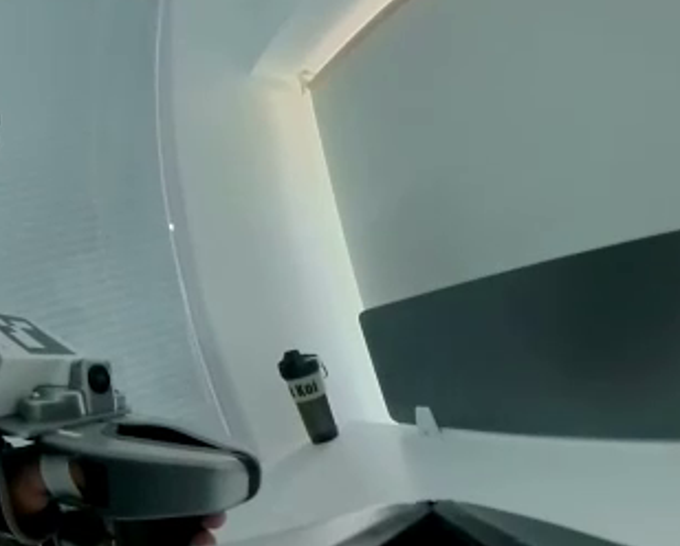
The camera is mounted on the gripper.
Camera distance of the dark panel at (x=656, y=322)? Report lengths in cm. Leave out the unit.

25.1

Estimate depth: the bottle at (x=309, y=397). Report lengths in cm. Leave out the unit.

70.2

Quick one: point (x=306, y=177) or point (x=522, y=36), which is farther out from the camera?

point (x=306, y=177)

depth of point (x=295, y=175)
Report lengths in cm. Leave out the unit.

95.5

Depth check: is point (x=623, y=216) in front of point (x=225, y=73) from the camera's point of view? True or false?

True.

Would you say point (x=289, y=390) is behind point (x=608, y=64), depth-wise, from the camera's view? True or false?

True.

